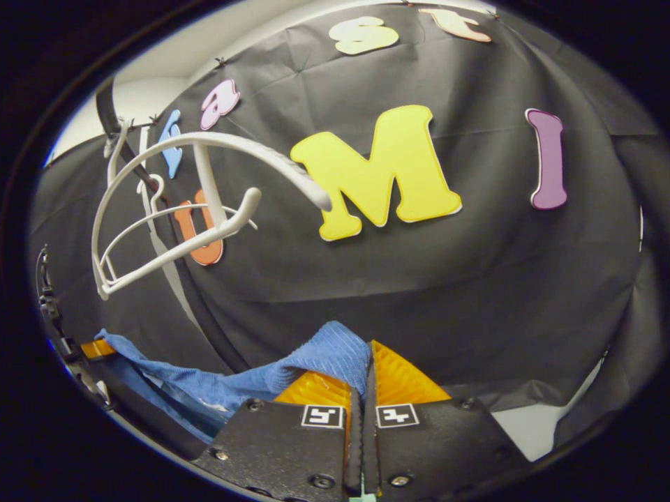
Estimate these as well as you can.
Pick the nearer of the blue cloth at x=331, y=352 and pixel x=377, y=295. blue cloth at x=331, y=352
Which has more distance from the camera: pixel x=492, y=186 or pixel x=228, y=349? pixel x=228, y=349
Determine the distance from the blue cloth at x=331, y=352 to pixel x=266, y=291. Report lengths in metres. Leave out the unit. 0.610
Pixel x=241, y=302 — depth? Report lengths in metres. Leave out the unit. 0.745
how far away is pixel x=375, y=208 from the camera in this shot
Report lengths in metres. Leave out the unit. 0.489
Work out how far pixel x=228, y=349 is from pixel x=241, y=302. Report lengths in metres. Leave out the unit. 0.426
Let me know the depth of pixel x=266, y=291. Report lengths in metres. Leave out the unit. 0.679
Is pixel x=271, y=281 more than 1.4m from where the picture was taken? no
